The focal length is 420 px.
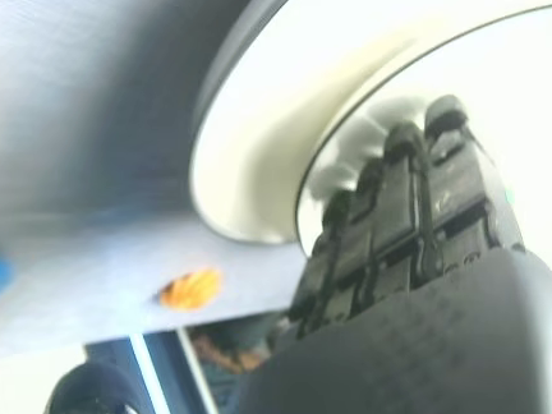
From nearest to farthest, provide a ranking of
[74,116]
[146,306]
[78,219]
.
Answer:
[74,116]
[78,219]
[146,306]

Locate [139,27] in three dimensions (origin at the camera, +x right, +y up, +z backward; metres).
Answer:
(-0.035, 0.047, -0.118)

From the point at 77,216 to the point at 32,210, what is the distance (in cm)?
1.7

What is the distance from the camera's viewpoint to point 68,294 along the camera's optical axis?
22.4cm

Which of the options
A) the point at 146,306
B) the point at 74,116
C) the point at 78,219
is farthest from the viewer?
the point at 146,306

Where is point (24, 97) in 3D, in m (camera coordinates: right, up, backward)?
(-0.066, 0.029, -0.120)

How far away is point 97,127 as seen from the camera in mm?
140

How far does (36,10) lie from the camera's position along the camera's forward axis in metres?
0.10

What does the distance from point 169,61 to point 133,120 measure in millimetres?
24

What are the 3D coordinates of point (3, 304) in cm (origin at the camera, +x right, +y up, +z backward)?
(-12.7, -4.6, -20.2)

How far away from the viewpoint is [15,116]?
12.4 centimetres

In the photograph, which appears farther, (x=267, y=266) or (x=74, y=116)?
(x=267, y=266)

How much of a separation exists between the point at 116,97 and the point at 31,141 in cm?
2.8

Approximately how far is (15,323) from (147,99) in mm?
158

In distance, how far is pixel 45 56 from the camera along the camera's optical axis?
0.374ft

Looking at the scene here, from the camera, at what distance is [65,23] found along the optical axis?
0.11m

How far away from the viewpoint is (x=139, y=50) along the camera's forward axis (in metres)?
0.12

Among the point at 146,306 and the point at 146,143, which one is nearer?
the point at 146,143

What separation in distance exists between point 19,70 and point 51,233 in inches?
3.15

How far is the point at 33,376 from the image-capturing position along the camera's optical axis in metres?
0.46

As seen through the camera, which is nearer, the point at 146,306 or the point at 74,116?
the point at 74,116

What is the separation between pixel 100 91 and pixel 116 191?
50 mm

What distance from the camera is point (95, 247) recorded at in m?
0.20
